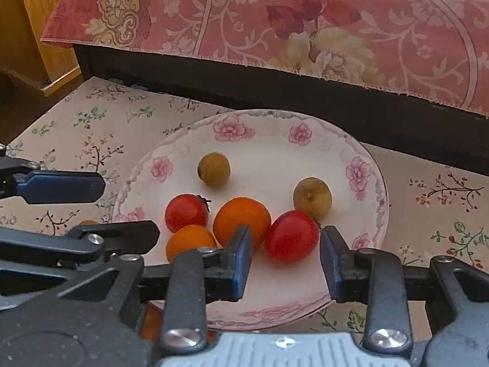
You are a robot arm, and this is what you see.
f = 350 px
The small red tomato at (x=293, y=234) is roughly 0.034 meters across.
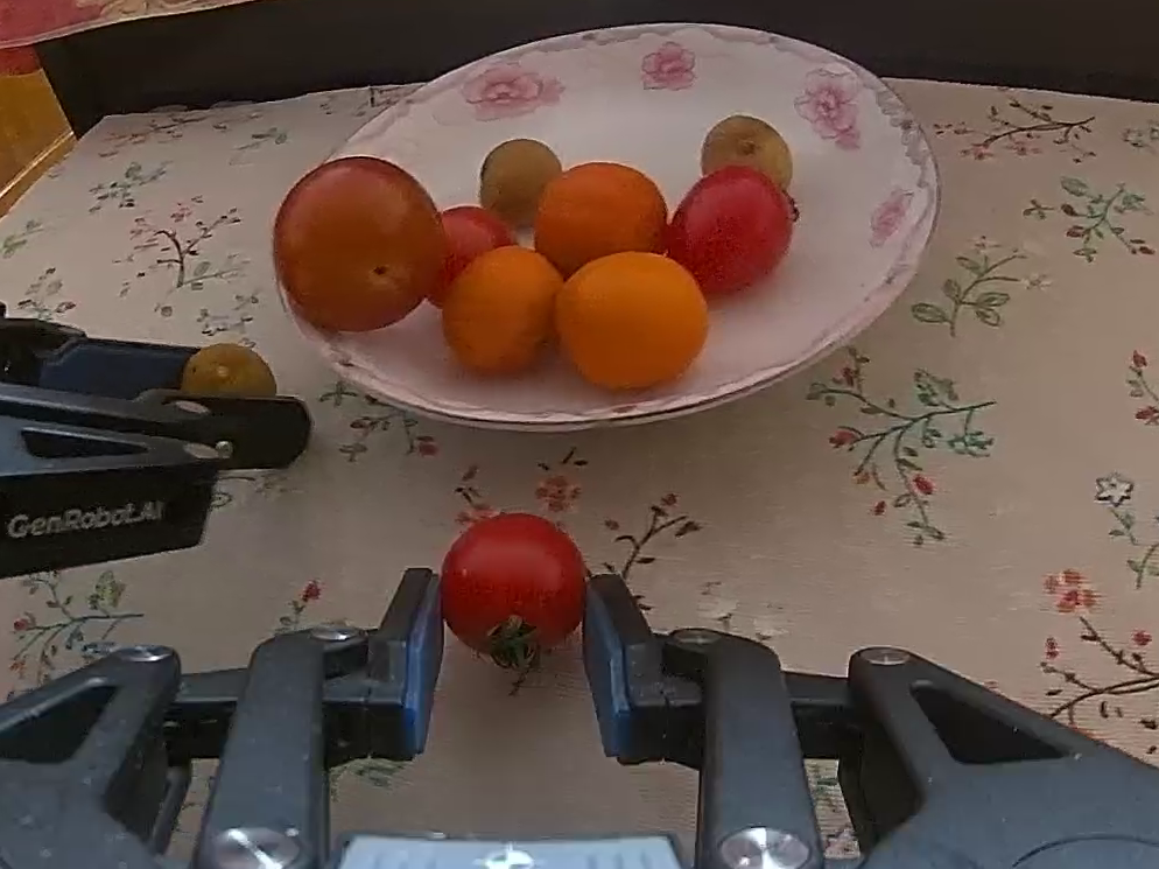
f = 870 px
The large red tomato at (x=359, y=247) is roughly 0.042 meters across.
